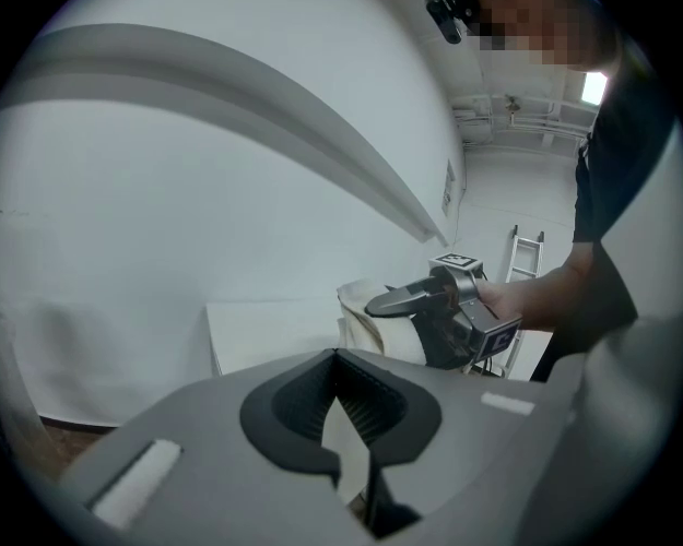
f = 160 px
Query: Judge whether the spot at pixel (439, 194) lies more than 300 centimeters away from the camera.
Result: No.
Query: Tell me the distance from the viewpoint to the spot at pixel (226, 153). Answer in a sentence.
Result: It's about 36.0 centimeters away.
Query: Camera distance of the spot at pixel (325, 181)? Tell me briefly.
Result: About 62.5 centimeters from the camera.
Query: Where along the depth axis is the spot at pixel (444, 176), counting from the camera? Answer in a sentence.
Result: The spot at pixel (444, 176) sits about 120.6 centimeters away.
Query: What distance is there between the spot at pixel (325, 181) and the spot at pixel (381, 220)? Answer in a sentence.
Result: I'd say 46.8 centimeters.
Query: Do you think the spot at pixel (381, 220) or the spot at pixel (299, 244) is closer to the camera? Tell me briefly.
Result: Going with the spot at pixel (299, 244).
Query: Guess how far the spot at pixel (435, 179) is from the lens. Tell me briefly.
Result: 105.9 centimeters or so.
